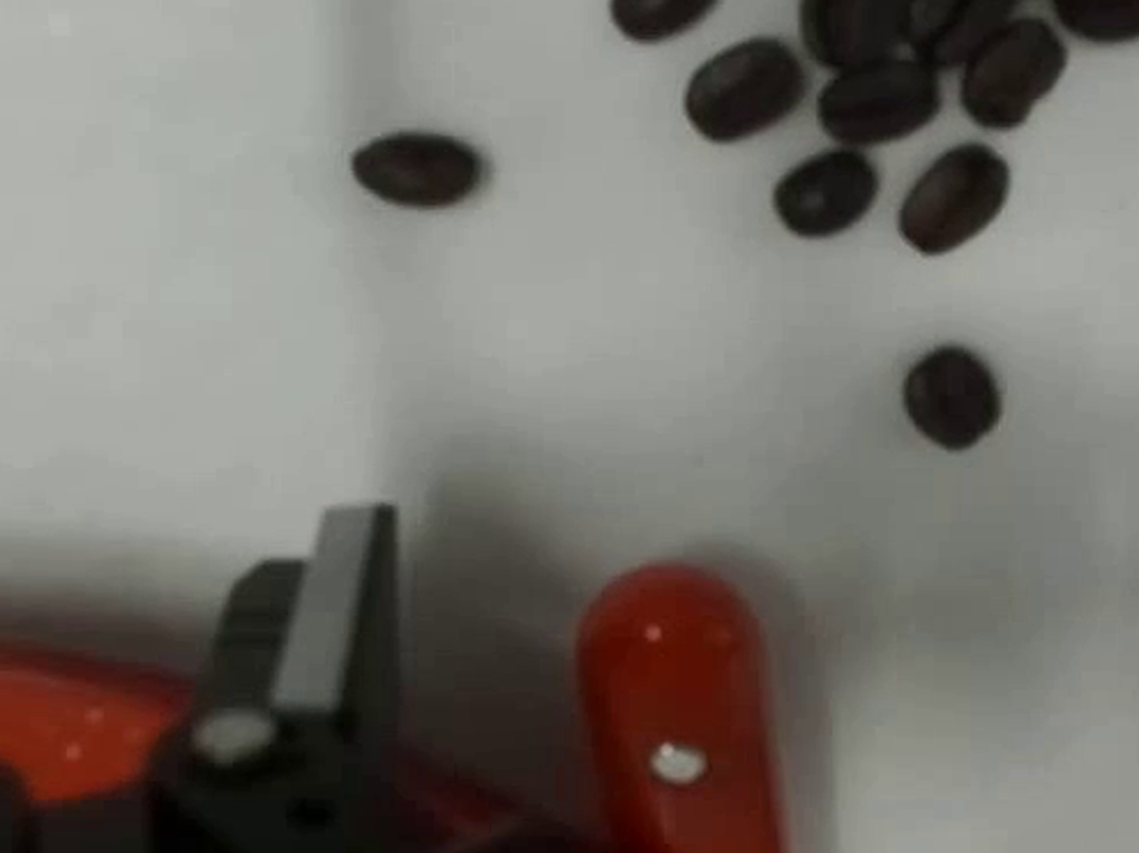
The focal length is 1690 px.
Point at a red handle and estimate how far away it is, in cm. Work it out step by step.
Pixel: (681, 713)
Opposite edges: (592, 781), (778, 759)
Size in pixels = sqrt((778 - 592)**2 + (781 - 759)**2) = 187 px
True size ~ 1.8 cm
Depth = focal length * true size / size in pixels = 1690 * 1.8 / 187 = 16.3 cm
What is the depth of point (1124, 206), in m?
0.16
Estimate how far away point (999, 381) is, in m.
0.16
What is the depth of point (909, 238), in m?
0.16
